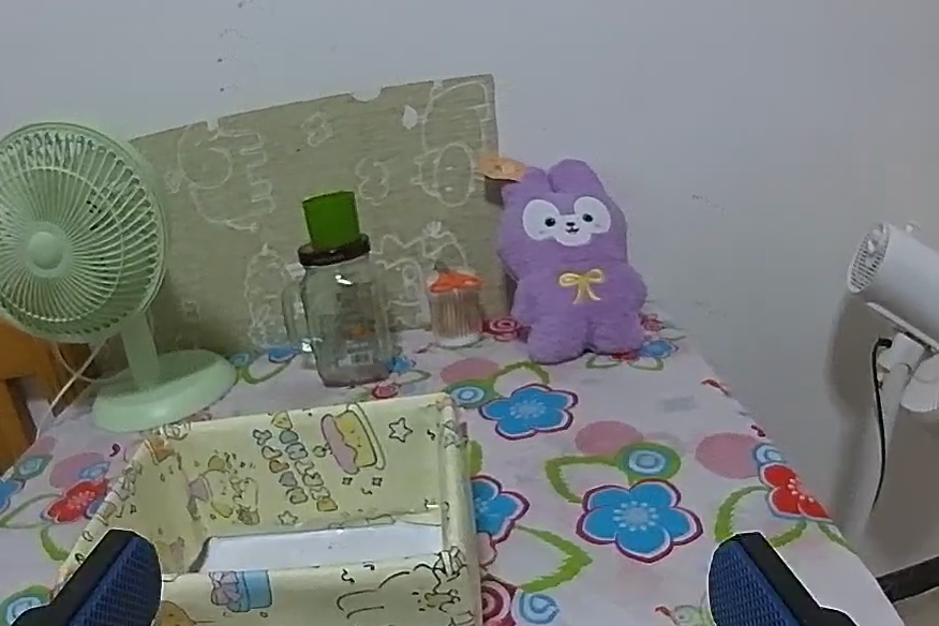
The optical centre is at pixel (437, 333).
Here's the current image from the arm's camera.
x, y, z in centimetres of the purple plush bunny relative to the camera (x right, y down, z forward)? (13.9, -4.8, 62.3)
